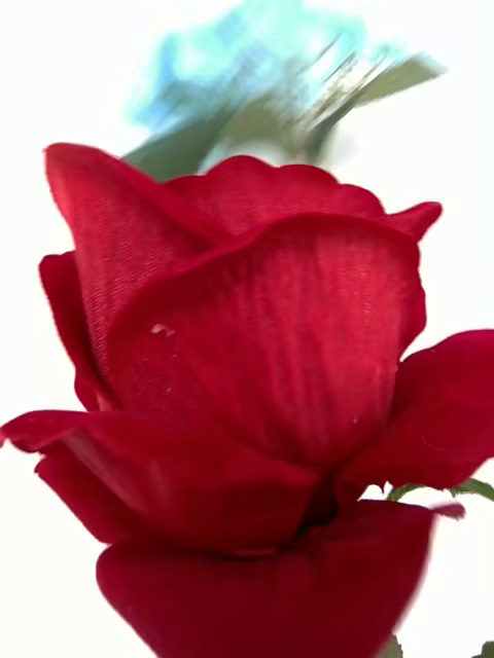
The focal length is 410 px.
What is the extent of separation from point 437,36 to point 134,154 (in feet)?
0.84

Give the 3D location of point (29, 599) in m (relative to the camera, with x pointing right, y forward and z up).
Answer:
(-0.105, 0.194, -0.132)

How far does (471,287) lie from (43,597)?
1.029 feet

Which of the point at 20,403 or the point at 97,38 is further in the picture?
the point at 97,38

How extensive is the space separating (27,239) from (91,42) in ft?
0.43

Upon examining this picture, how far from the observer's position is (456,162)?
0.957 feet

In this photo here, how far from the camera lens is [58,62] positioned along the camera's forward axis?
236mm

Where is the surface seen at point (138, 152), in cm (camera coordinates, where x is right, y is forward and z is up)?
(-6.2, 23.3, 10.3)

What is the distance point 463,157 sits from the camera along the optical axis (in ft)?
0.96

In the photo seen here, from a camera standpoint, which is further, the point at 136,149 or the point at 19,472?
the point at 136,149

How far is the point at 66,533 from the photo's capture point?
202mm

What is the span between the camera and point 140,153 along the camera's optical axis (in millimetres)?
232

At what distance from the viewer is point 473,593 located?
0.786 ft

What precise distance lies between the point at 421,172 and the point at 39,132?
0.25m

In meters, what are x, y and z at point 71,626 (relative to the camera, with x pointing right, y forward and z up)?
(-0.085, 0.196, -0.147)

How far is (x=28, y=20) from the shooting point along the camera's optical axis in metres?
0.24

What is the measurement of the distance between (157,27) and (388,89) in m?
0.16

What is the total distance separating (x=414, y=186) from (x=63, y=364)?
25.4 cm

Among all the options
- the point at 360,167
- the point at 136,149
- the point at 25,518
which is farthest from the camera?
the point at 360,167

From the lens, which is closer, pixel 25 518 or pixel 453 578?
pixel 25 518

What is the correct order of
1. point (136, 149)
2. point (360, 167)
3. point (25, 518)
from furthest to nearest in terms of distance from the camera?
1. point (360, 167)
2. point (136, 149)
3. point (25, 518)

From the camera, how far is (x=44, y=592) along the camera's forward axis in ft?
0.64

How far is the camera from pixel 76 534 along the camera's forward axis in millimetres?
203
